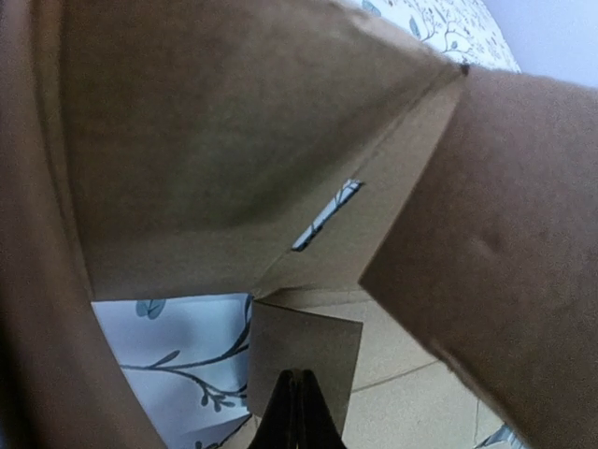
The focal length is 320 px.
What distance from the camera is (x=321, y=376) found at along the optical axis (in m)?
0.09

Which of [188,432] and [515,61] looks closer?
[188,432]

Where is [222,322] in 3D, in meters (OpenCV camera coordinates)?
(-0.027, 0.038, 0.112)

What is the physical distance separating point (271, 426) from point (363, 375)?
8.5 centimetres

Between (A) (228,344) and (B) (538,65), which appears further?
(B) (538,65)

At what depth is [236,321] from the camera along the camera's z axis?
11.4 cm

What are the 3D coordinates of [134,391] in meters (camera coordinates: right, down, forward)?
(-0.056, 0.059, 0.090)

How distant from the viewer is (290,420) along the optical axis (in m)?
0.07

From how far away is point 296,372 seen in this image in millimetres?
90

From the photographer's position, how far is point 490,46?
0.37 m

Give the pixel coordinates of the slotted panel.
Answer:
[216, 140]

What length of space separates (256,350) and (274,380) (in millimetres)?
12

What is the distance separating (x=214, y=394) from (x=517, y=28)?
749 mm

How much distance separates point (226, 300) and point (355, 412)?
0.268ft

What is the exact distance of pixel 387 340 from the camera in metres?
0.15

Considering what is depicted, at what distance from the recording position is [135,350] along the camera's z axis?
0.09 meters

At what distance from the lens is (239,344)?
11.3cm

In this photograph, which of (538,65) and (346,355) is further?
(538,65)
